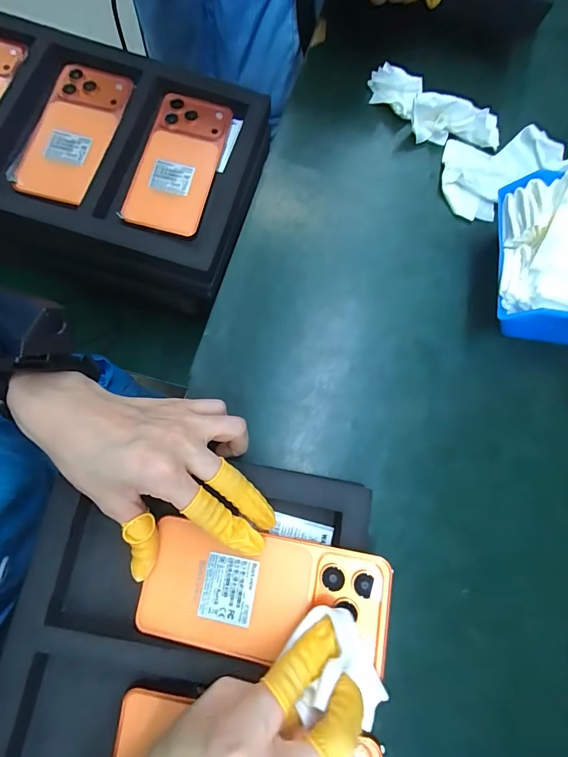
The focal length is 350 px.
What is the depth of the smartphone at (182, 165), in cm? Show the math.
Opposite edges: (200, 99), (157, 231)
Actual span across the view: about 14.7 cm
Span in the image = sqrt((200 - 157)^2 + (231 - 99)^2) = 139 px
Distance from the camera = focal length * actual span / span in the image = 350 * 14.7 / 139 = 37.0 cm
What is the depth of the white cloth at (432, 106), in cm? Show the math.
Opposite edges: (367, 85), (498, 146)
Actual span across the view: about 14.1 cm
Span in the image = sqrt((498 - 367)^2 + (146 - 85)^2) = 145 px
Distance from the camera = focal length * actual span / span in the image = 350 * 14.1 / 145 = 34.0 cm
